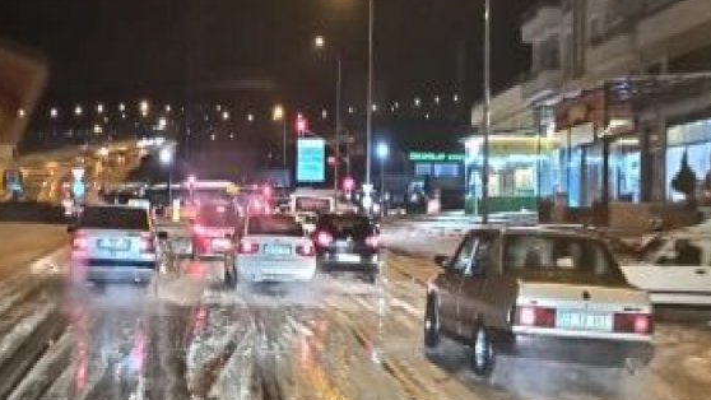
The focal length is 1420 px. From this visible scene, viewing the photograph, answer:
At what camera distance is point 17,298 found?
2422cm

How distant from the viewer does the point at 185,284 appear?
94.7ft

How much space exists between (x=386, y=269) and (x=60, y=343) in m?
19.6

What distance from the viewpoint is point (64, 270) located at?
32.3 metres

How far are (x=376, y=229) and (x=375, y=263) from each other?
2.02 meters

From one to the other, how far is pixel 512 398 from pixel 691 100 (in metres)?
38.8

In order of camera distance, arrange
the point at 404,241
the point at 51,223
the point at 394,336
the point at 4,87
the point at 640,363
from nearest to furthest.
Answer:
the point at 640,363
the point at 394,336
the point at 4,87
the point at 404,241
the point at 51,223

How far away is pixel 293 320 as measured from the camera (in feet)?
69.2

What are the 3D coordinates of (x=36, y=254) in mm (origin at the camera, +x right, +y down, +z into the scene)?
(-8599, 1459, 37803)

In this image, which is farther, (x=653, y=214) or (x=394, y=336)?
(x=653, y=214)

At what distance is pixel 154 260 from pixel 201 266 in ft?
24.7

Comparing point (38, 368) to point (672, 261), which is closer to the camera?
point (38, 368)

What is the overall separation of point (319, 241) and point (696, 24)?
24.1m

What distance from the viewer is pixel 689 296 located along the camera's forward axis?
72.3ft

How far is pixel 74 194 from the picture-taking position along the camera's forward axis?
6560cm

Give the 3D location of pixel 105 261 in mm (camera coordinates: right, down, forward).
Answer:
(-4910, 1212, 27578)

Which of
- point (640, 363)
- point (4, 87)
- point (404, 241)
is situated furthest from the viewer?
point (404, 241)

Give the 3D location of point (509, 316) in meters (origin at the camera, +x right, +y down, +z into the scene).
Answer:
(1.52, 1.16, 14.19)

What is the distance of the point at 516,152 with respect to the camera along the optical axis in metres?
78.1

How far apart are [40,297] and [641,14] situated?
41.4 metres

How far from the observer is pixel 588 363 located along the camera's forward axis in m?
14.0

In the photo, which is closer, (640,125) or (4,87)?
(4,87)

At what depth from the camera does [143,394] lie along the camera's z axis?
1324 centimetres
